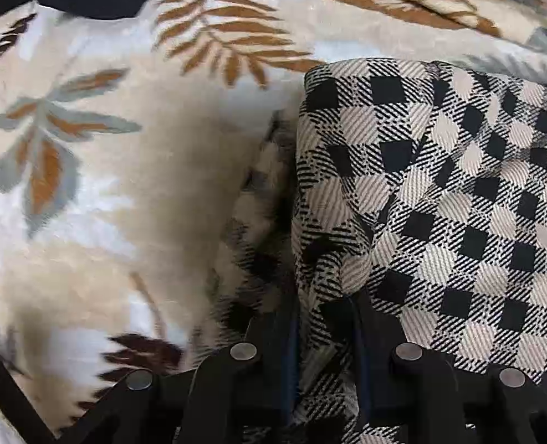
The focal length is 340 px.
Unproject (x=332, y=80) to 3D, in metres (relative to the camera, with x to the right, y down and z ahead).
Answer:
(0.024, -0.060, 0.135)

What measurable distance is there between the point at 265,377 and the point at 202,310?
121mm

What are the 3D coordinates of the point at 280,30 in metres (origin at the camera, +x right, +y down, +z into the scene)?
(0.002, -0.140, 0.222)

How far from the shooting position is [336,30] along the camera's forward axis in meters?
0.223

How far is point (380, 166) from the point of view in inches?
5.35

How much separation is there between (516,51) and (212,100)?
0.270 metres

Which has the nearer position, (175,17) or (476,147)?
(476,147)

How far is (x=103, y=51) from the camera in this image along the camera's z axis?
0.747 ft

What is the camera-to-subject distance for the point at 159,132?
20.9cm

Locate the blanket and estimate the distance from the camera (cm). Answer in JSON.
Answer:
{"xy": [105, 149], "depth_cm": 20.6}

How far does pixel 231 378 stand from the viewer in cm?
7.1

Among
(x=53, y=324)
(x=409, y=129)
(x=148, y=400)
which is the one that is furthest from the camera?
(x=53, y=324)

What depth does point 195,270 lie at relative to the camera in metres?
0.192

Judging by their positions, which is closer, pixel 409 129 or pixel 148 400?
pixel 148 400

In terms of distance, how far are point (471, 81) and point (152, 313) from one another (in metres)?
0.219

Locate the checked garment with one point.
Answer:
(465,213)

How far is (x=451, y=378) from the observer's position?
0.207 ft

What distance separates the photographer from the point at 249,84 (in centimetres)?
21.4
